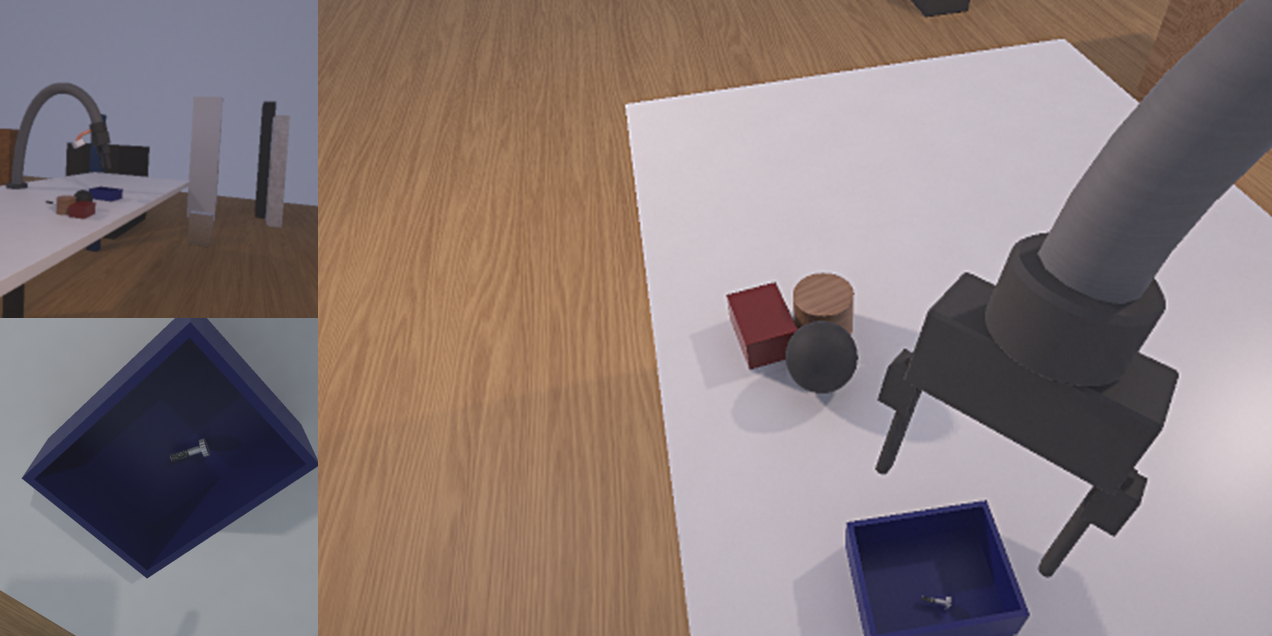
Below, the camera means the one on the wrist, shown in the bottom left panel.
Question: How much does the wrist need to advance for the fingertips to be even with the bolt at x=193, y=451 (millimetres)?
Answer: approximately 114 millimetres

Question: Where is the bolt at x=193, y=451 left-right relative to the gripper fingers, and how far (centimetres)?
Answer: right by 1.3 centimetres

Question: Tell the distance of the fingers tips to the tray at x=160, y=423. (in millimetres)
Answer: approximately 123 millimetres

